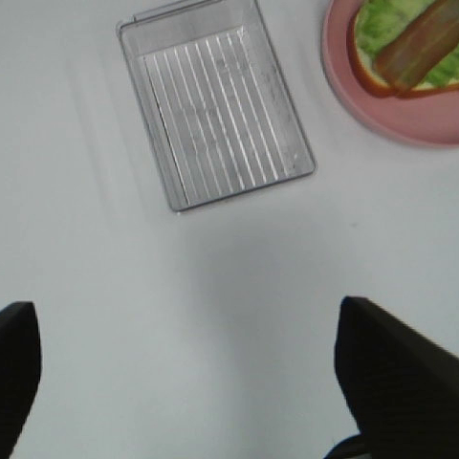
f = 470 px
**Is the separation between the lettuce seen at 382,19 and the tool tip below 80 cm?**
yes

